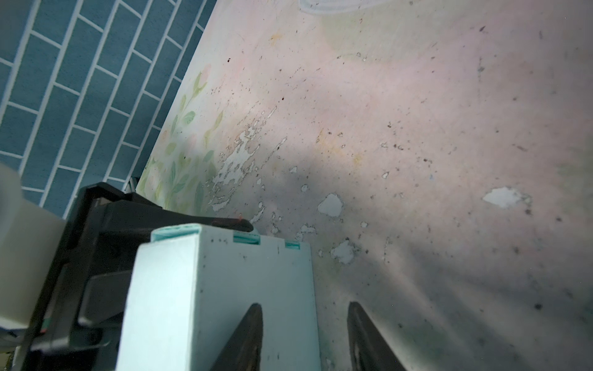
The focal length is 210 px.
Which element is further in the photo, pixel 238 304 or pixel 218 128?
pixel 218 128

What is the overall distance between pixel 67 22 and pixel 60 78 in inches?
3.69

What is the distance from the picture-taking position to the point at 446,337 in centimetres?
11.0

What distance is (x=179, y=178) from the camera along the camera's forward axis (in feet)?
1.184

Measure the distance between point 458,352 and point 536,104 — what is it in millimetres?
127

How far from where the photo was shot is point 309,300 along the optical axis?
0.499 feet

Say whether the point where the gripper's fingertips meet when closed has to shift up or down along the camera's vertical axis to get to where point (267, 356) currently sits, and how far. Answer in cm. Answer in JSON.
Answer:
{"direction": "down", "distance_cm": 2.6}

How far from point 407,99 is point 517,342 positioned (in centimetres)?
14.1

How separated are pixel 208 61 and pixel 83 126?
1.028 feet

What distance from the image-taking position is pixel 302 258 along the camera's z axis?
0.520ft

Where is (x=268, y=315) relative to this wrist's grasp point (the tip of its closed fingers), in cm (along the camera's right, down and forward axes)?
(-1.7, 1.1, 1.8)

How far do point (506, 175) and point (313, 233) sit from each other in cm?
12.3

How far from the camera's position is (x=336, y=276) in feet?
0.504

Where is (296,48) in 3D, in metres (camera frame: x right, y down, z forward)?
(-0.005, -0.158, 0.242)

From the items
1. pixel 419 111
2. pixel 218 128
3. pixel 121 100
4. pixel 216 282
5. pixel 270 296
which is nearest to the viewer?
pixel 216 282

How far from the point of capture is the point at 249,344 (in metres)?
0.072

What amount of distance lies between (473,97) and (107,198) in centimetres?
24.4

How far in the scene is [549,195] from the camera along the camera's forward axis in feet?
0.326

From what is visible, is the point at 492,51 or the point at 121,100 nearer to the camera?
the point at 492,51

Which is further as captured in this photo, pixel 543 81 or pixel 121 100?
pixel 121 100

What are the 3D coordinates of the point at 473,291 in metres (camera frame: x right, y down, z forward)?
(0.089, 0.047, 0.108)

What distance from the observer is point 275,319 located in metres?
0.117

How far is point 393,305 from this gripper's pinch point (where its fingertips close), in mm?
67

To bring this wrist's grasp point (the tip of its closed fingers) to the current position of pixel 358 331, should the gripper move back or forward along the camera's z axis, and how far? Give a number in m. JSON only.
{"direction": "back", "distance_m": 0.019}

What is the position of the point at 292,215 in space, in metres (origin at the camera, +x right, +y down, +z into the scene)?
(-0.008, 0.019, 0.190)

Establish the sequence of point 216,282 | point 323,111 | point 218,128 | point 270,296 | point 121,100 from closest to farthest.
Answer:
point 216,282
point 270,296
point 323,111
point 218,128
point 121,100

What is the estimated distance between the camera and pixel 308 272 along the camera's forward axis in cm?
16.0
